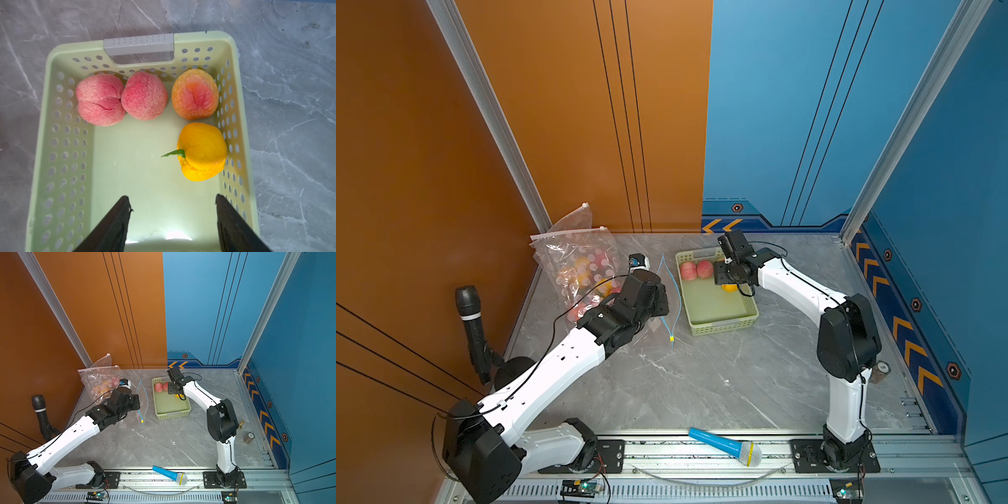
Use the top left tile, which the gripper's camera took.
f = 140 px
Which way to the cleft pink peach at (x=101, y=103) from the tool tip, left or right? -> left
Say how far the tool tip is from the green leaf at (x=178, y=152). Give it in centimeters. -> approx. 6.9 cm
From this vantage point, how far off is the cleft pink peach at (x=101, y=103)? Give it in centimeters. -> approx. 17.5 cm
